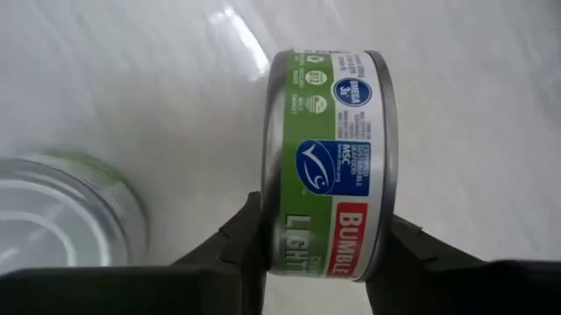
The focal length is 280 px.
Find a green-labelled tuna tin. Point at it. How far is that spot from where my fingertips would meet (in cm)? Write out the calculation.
Where the fingertips would meet: pixel (312, 206), depth ~ 10.9 cm
Green-labelled tuna tin: pixel (330, 178), depth ~ 6.9 cm
Ahead = object depth - fingertip depth = 6.9 - 10.9 = -4.0 cm
Right of the fingertips ~ 0.0 cm
Down from the fingertips ~ -1.4 cm
Distance = sqrt(ahead**2 + right**2 + down**2) = sqrt((-4.0)**2 + 0.0**2 + (-1.4)**2) = 4.2 cm
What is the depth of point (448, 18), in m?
0.162
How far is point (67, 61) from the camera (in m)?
0.132
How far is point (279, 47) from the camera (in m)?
0.148
